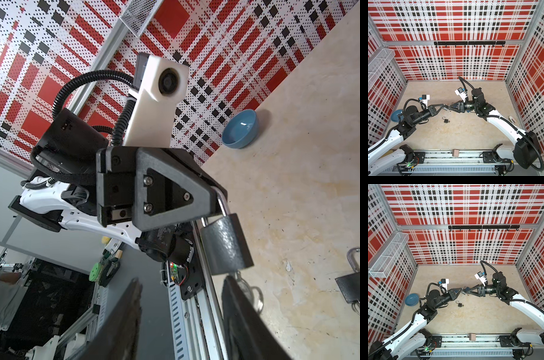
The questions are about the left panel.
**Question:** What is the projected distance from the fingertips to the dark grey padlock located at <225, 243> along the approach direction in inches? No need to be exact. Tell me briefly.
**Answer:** Approximately 1 in.

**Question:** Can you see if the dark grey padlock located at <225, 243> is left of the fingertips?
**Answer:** No

